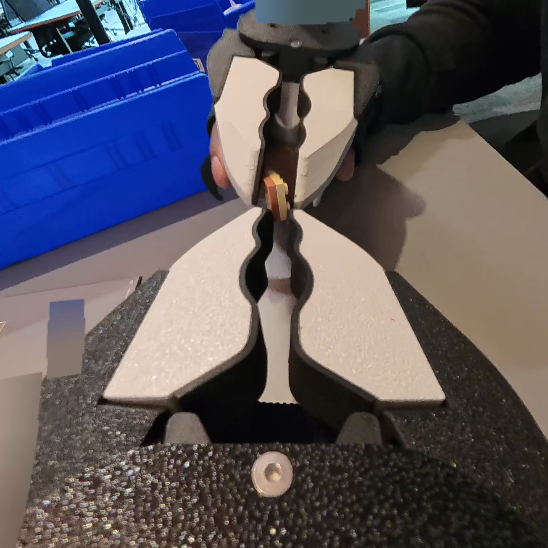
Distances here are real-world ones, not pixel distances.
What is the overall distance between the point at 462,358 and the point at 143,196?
0.956 feet

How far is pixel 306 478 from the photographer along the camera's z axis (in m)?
0.052

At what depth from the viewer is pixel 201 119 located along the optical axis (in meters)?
0.263

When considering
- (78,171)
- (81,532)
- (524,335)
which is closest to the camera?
(81,532)

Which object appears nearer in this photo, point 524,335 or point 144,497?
point 144,497

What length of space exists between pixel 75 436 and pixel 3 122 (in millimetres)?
477

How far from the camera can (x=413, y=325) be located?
7.9cm

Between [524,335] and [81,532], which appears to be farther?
[524,335]

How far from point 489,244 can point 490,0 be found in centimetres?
22.8

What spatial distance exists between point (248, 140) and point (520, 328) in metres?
0.166

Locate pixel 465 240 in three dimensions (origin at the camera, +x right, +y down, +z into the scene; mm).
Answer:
(126, -23, 219)

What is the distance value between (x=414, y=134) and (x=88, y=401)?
13.11 inches

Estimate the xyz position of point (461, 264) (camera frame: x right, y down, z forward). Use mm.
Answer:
(116, -8, 208)

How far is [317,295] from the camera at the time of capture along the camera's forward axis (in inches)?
3.39

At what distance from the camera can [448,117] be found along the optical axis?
1.018 ft

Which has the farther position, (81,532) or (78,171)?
(78,171)

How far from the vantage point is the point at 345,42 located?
178 millimetres

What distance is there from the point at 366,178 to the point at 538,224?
4.91 inches

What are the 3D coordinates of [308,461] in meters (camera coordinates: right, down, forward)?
(0.005, 0.027, 0.053)

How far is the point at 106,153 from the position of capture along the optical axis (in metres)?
0.260

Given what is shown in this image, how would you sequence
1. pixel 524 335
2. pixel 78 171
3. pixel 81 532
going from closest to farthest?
pixel 81 532 → pixel 524 335 → pixel 78 171

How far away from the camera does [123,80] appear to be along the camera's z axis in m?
0.391

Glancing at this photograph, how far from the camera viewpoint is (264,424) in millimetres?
170
